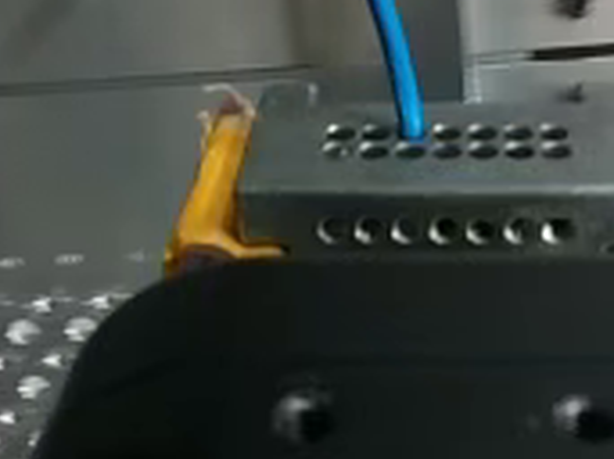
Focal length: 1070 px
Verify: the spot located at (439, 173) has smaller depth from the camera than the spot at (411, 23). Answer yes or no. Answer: yes
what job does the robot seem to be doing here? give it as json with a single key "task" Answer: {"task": "working with a cable at a metal part with rows of holes"}
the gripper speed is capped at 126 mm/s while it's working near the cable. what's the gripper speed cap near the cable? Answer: it's capped at 126 mm/s.
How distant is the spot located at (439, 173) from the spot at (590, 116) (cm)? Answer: 2.2
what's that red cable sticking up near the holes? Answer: the cable is actually blue
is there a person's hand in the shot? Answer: no, no hand in view
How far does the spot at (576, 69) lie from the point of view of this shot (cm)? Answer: 32.4
